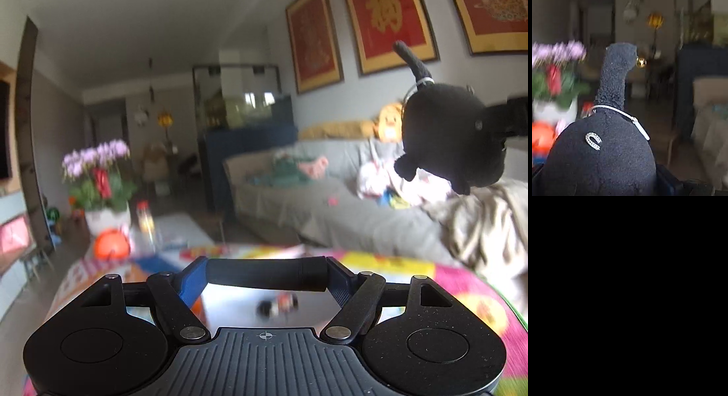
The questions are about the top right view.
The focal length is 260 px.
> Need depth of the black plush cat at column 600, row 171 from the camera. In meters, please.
0.1
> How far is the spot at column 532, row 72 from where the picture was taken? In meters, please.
1.4
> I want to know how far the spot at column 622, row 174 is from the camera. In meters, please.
0.1
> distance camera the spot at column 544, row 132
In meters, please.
1.0
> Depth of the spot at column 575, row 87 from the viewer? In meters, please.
1.4
